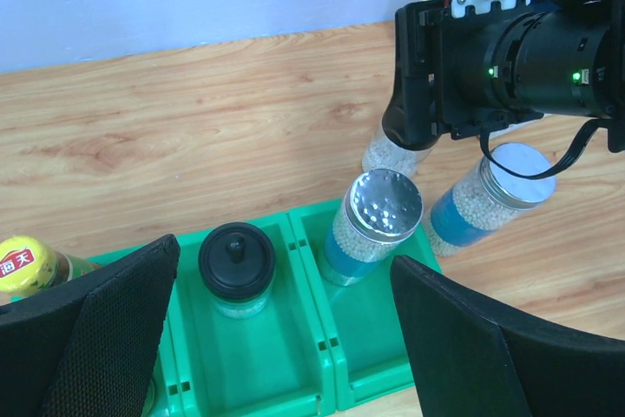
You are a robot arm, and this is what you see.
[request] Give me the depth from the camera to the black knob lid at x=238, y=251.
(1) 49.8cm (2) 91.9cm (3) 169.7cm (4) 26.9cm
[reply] (4) 26.9cm
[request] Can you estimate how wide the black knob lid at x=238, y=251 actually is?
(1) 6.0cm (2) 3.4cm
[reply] (1) 6.0cm
